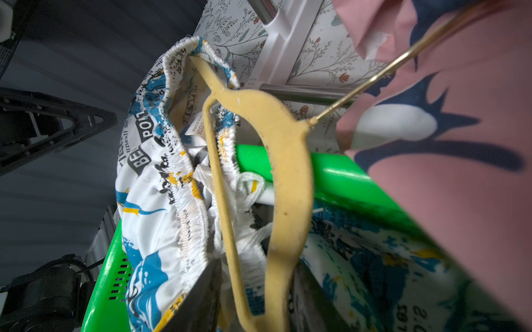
Camera-to-green basket seen at (106, 314) range?
22.1 centimetres.

Tell me the horizontal and vertical moves to align the end effector with the green basket seen at (106, 314).
Left by 18.1 centimetres, then down by 16.1 centimetres.

